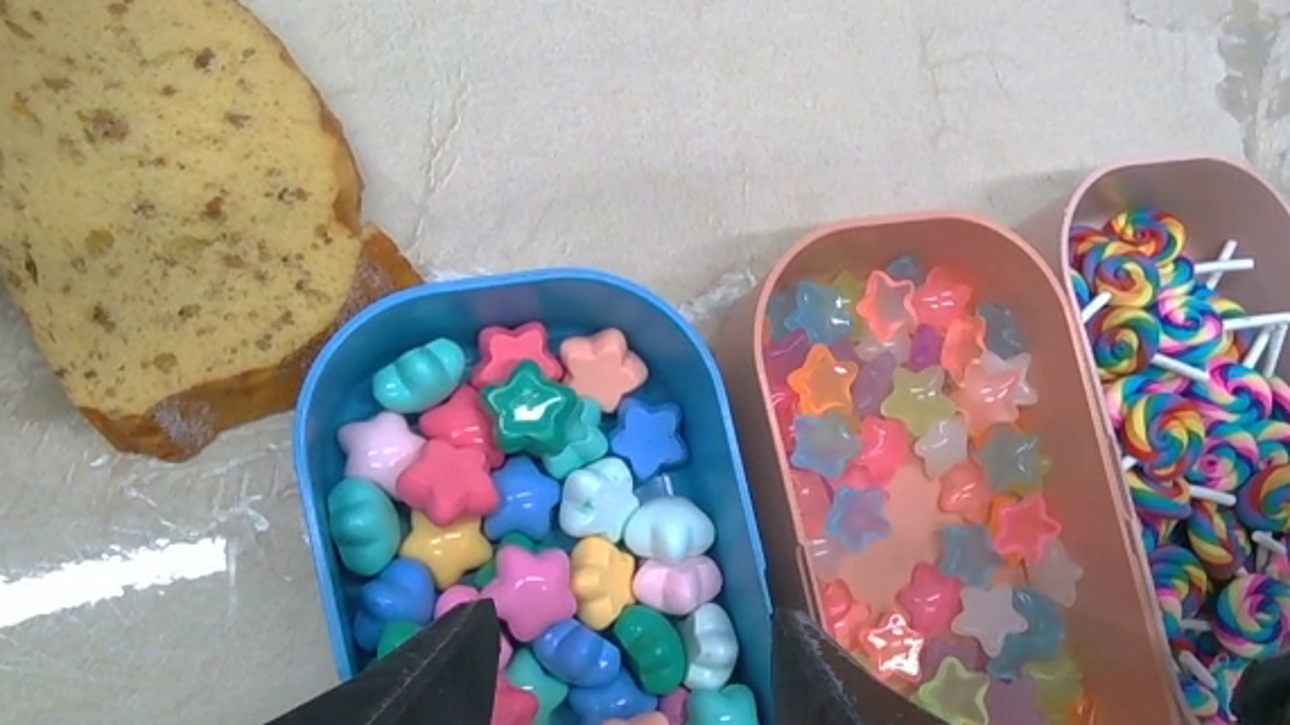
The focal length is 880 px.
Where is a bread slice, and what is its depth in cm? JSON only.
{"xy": [150, 186], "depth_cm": 20.7}
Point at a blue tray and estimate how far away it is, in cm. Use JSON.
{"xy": [701, 418], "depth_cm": 23.1}
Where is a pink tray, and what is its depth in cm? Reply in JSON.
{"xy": [1243, 206], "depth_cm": 28.7}
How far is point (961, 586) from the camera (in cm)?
26.6
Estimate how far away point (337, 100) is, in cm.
24.6
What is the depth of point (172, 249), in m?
0.209
